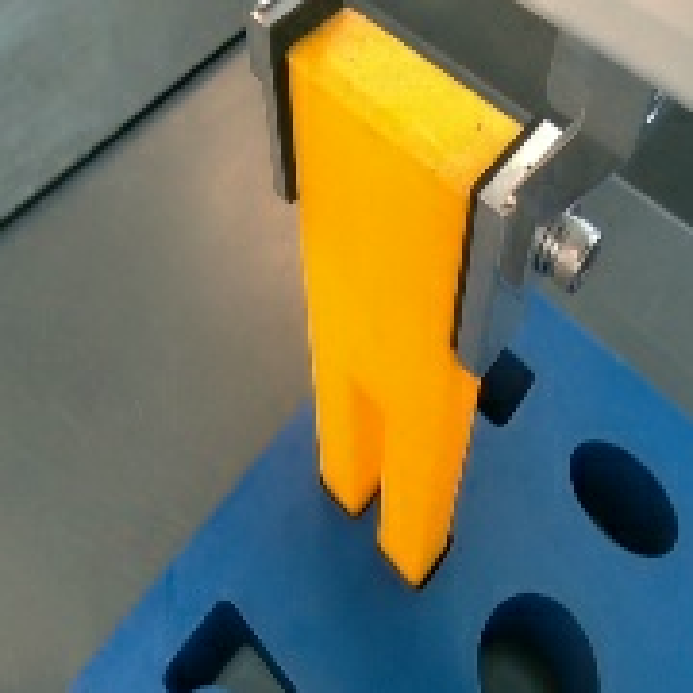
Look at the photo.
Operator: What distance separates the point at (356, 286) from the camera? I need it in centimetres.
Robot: 15.2 cm
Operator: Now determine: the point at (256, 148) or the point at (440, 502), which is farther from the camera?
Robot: The point at (256, 148)
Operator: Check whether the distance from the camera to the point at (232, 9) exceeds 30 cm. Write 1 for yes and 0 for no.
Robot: 1
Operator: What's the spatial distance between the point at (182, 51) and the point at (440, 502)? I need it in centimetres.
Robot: 34.1 cm
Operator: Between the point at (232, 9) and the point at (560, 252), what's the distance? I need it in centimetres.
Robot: 39.8 cm
